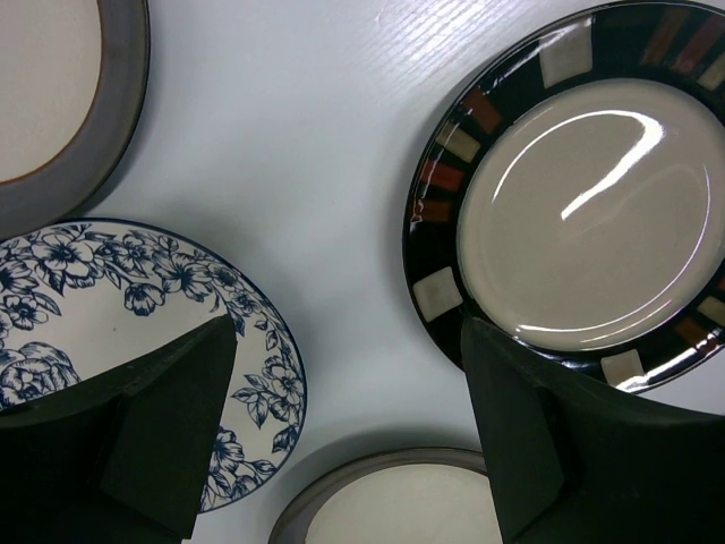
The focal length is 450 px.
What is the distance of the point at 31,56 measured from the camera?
0.215 meters

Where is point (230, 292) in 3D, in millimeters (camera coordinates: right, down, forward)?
(-81, 12, 261)

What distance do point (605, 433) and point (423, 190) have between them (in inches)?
7.16

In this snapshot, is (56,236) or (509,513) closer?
(509,513)

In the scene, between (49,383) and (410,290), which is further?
(49,383)

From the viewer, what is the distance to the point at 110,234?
24.0 cm

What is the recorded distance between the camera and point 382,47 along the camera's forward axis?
22.6 cm

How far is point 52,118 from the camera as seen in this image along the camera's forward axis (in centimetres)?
22.2

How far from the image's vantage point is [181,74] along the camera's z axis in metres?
0.229

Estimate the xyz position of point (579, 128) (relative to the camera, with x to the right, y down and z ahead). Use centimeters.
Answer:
(11.3, -7.6, 23.4)

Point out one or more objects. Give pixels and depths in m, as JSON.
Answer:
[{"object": "striped plate", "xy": [590, 215], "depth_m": 0.254}, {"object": "floral plate", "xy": [136, 295], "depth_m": 0.265}]

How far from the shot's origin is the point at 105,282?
261 millimetres

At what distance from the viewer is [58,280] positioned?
259mm

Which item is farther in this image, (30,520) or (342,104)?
(342,104)

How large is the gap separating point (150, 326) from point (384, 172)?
0.172 metres

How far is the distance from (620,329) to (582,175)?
0.338ft

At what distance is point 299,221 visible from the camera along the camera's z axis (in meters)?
0.258

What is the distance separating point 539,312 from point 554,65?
0.139m
